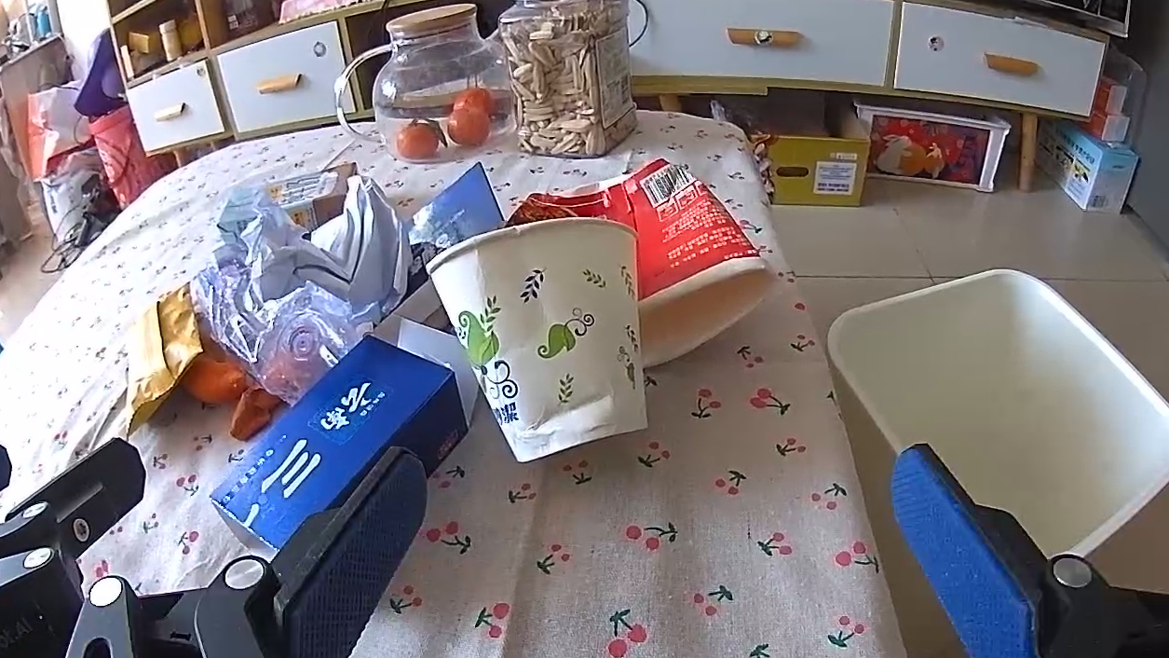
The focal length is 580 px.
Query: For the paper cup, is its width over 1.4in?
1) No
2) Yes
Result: 2
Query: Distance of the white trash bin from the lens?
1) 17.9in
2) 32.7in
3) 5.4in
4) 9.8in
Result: 1
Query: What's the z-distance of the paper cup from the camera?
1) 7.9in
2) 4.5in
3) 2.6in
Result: 1
